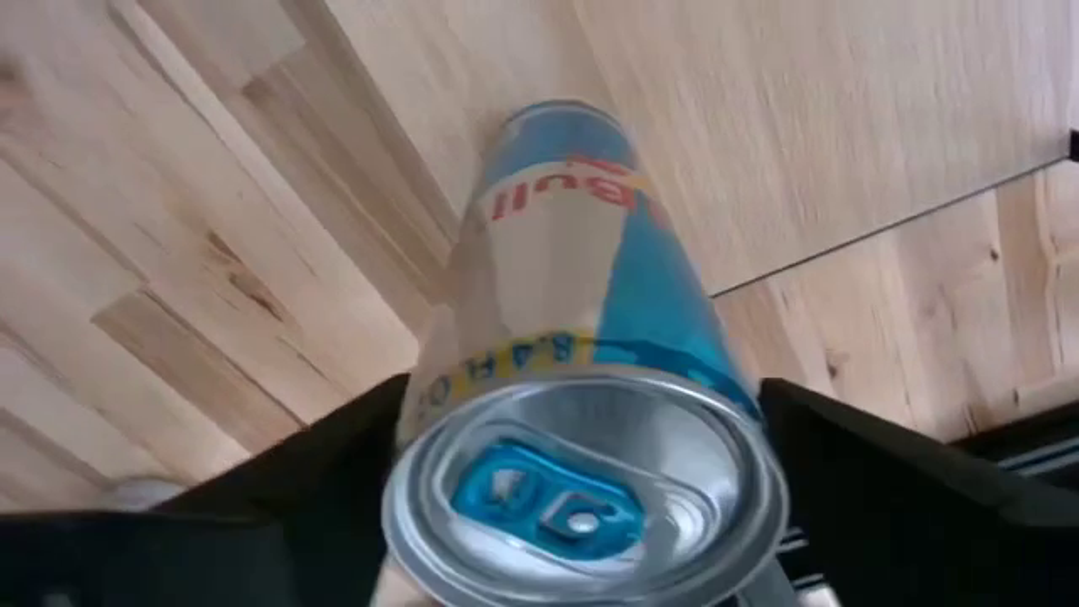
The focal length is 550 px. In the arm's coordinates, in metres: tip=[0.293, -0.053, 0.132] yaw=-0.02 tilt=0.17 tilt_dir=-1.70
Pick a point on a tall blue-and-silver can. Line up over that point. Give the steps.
Tall blue-and-silver can: pixel (582, 339)
Spot straight below the gripper: (603, 396)
Gap right in the image ≈ -0.007 m
Gap up in the image ≈ 0.032 m
Image right, in the arm's axes = (cos(yaw), sin(yaw)) = (cos(-0.02), sin(-0.02)) = (1.000, -0.020)
Image up, in the arm's axes = (-sin(yaw), cos(yaw)) = (0.020, 1.000)
Move = gap right × image right + gap up × image up = -0.007 × (1.000, -0.020) + 0.032 × (0.020, 1.000) = (-0.006, 0.032) m
New position = tip + move = (0.293, -0.053) + (-0.006, 0.032) = (0.287, -0.021) m
Distance to move = √((-0.006)² + 0.032²) = 0.033 m
Lined up to begin with (within 0.02 m)? 0.033 ≥ 0.02, so no
